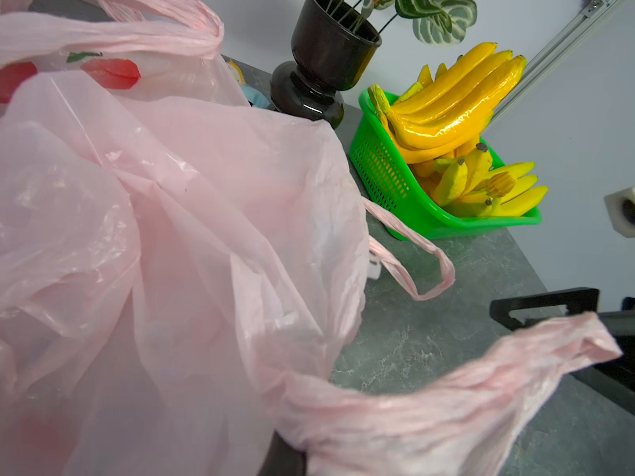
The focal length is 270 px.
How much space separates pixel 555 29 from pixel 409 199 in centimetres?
65.0

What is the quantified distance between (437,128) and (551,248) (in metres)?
0.48

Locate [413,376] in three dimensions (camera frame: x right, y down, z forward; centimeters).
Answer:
(10.9, 14.8, 31.6)

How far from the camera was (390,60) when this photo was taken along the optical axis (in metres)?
0.61

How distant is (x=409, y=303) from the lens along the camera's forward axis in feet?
1.24

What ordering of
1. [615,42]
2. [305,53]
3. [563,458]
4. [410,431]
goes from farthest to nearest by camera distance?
[615,42]
[563,458]
[305,53]
[410,431]

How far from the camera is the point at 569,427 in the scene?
1.346 feet

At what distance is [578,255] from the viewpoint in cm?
62.6

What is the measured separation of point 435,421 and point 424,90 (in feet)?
1.61

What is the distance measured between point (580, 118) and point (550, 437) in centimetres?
64.6

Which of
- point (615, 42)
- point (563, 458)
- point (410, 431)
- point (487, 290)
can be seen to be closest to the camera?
point (410, 431)

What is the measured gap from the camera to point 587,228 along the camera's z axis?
0.62 m

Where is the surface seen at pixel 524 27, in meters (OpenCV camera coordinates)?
(0.465, -0.447, 0.628)

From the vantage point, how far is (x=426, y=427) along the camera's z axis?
6.3 centimetres

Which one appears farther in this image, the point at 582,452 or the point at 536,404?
the point at 582,452

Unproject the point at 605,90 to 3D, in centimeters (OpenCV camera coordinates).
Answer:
(62.6, -30.2, 61.9)

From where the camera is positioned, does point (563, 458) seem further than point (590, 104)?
No

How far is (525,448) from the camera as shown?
346mm

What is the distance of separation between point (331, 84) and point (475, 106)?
23.4 centimetres

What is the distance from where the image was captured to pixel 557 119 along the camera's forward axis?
0.68 m

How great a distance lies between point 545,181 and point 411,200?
54.3 centimetres

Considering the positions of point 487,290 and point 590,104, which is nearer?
point 487,290

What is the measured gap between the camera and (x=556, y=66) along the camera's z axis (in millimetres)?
686
